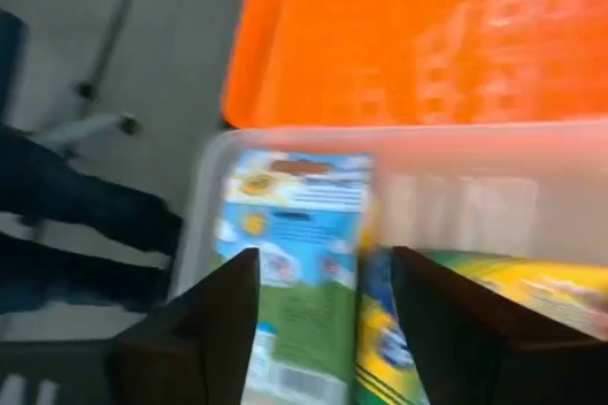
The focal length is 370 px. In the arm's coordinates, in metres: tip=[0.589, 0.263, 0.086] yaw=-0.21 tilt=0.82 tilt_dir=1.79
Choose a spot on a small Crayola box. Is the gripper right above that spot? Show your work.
Small Crayola box: pixel (598, 299)
Going straight down, the gripper lands at: (372, 284)
Offset right in the image ≈ 0.078 m
Offset up in the image ≈ -0.009 m
Image right, in the arm's axes = (cos(yaw), sin(yaw)) = (cos(-0.21), sin(-0.21)) = (0.978, -0.208)
Image up, in the arm's axes = (-sin(yaw), cos(yaw)) = (0.208, 0.978)
Move = offset right × image right + offset up × image up = 0.078 × (0.978, -0.208) + (-0.009) × (0.208, 0.978) = (0.074, -0.025) m
Target = tip + move = (0.589, 0.263) + (0.074, -0.025) = (0.663, 0.238) m
Distance to move = √(0.074² + (-0.025)²) = 0.078 m
Lined up (within 0.02 m)? 0.078 ≥ 0.02, so no
